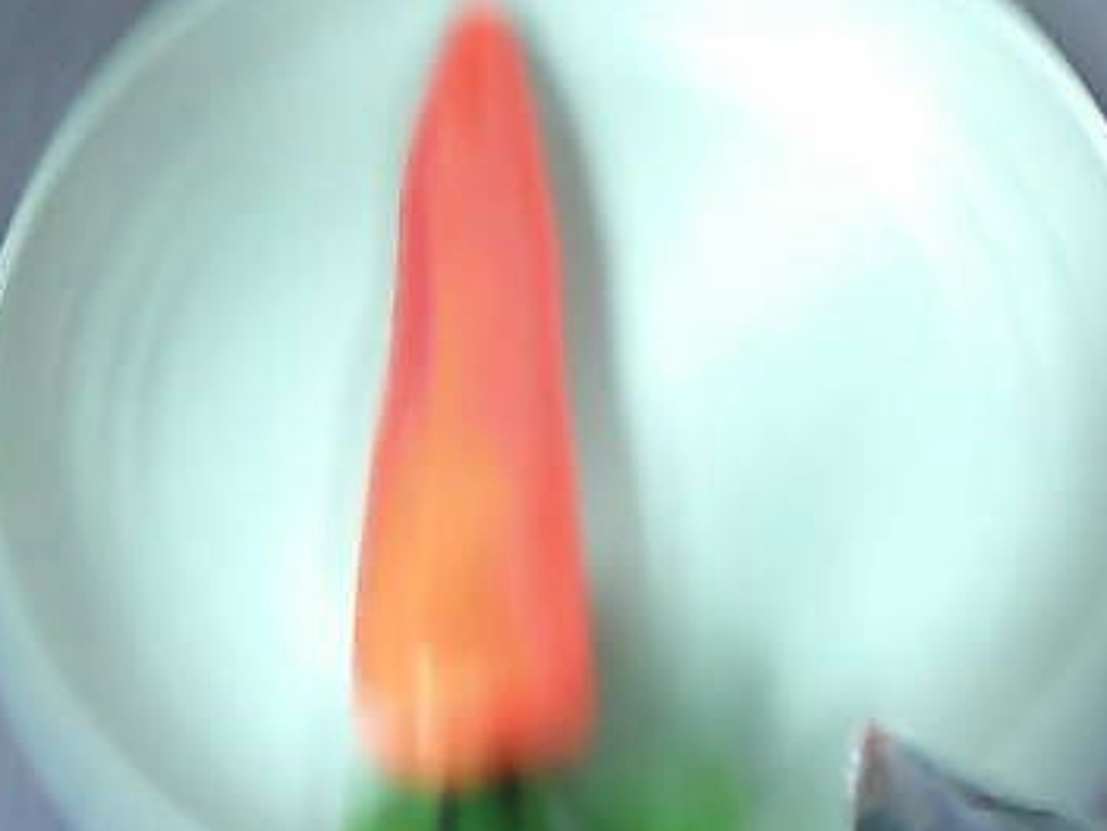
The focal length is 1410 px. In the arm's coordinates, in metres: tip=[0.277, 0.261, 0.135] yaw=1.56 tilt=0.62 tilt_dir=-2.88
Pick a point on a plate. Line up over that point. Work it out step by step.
Plate: at (888, 379)
Going straight down, the gripper lands at: (484, 782)
Gap right in the image ~ 0.066 m
Gap up in the image ~ 0.068 m
Image right, in the arm's axes = (cos(yaw), sin(yaw)) = (cos(1.56), sin(1.56)) = (0.011, 1.000)
Image up, in the arm's axes = (-sin(yaw), cos(yaw)) = (-1.000, 0.011)
Move = gap right * image right + gap up * image up = 0.066 * (0.011, 1.000) + 0.068 * (-1.000, 0.011) = (-0.067, 0.067) m
New position = tip + move = (0.277, 0.261) + (-0.067, 0.067) = (0.210, 0.328) m
Distance to move = sqrt((-0.067)**2 + 0.067**2) = 0.095 m
Lined up already (within 0.02 m)? 0.095 >= 0.02, so no
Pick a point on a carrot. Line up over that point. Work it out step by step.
Carrot: at (470, 602)
Going straight down, the gripper lands at: (484, 782)
Gap right in the image ~ -0.001 m
Gap up in the image ~ 0.026 m
Image right, in the arm's axes = (cos(yaw), sin(yaw)) = (cos(1.56), sin(1.56)) = (0.011, 1.000)
Image up, in the arm's axes = (-sin(yaw), cos(yaw)) = (-1.000, 0.011)
Move = gap right * image right + gap up * image up = -0.001 * (0.011, 1.000) + 0.026 * (-1.000, 0.011) = (-0.026, -0.001) m
New position = tip + move = (0.277, 0.261) + (-0.026, -0.001) = (0.251, 0.260) m
Distance to move = sqrt((-0.026)**2 + (-0.001)**2) = 0.026 m
Lined up already (within 0.02 m)? 0.026 >= 0.02, so no
